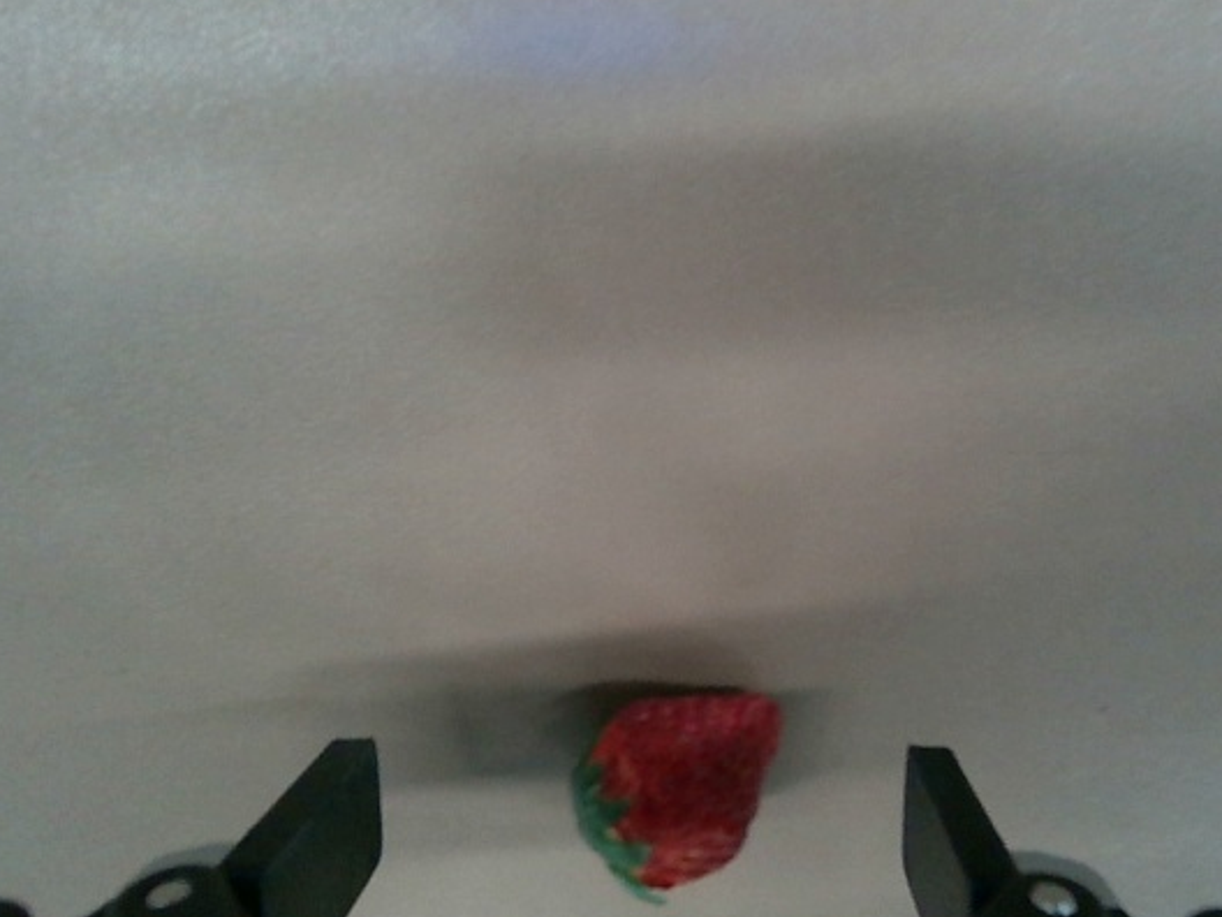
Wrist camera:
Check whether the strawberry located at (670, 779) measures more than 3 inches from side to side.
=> no
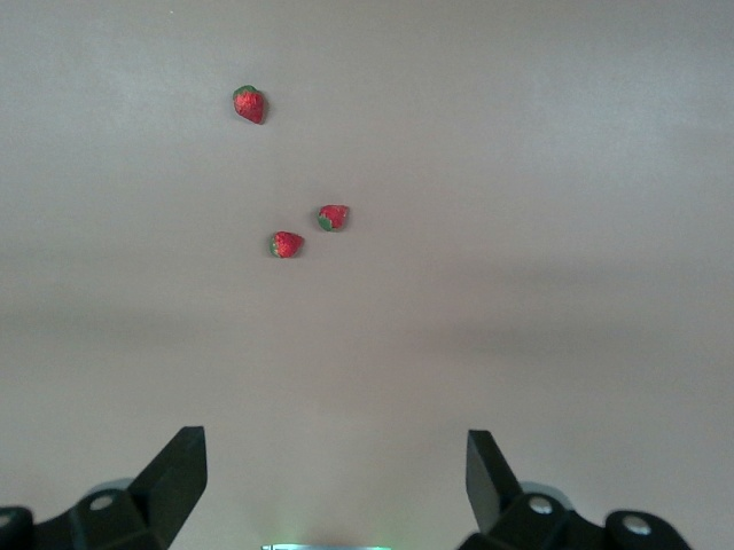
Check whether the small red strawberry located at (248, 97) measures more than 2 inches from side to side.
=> no
